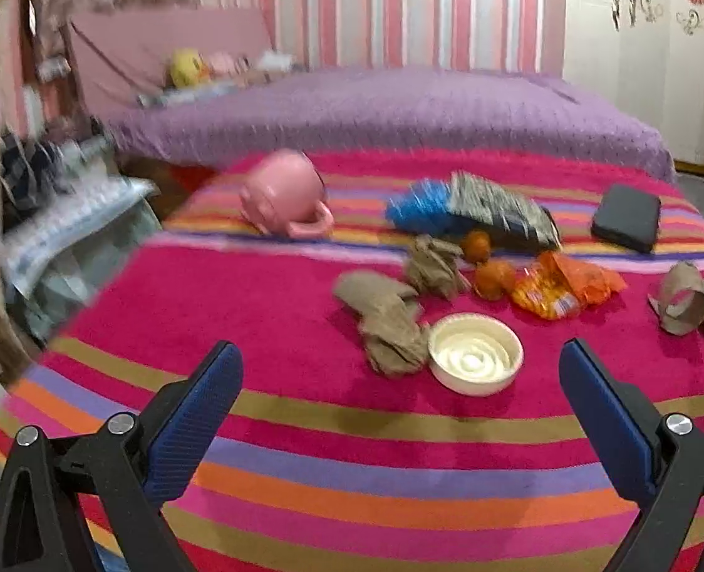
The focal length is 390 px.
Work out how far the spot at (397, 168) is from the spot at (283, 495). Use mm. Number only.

433

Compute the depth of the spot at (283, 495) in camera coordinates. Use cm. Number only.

18.3

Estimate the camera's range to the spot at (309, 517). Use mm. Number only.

173

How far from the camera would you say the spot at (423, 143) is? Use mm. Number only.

1036

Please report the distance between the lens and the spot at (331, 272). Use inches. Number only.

13.5

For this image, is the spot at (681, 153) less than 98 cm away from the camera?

nope

